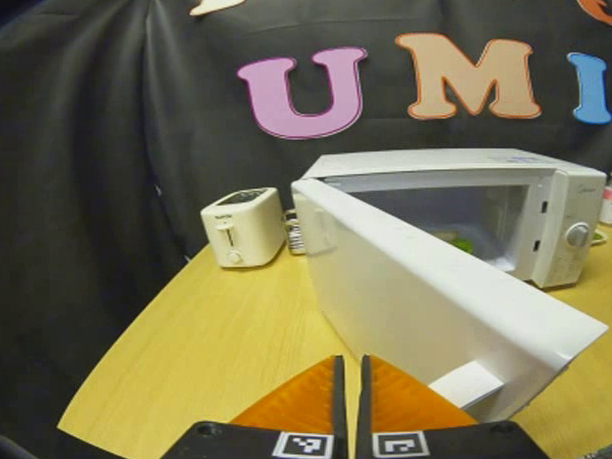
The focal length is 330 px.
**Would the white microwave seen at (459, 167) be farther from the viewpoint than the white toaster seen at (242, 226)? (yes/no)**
No

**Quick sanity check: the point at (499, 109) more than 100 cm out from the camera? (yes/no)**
No

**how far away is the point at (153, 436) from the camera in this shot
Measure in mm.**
251 mm

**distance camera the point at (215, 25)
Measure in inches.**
24.1 in

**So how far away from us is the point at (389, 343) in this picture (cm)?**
22.9 cm

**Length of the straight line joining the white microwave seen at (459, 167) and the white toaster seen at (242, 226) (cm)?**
41.2 cm

